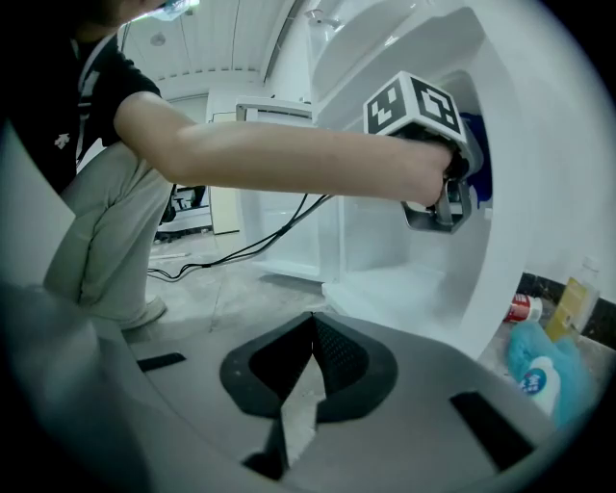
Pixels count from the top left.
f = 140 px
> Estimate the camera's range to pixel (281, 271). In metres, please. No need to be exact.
0.40
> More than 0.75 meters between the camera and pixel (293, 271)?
No.
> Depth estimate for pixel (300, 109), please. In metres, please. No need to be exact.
0.60
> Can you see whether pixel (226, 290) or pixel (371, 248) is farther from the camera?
pixel (226, 290)
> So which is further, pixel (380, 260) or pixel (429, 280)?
pixel (380, 260)
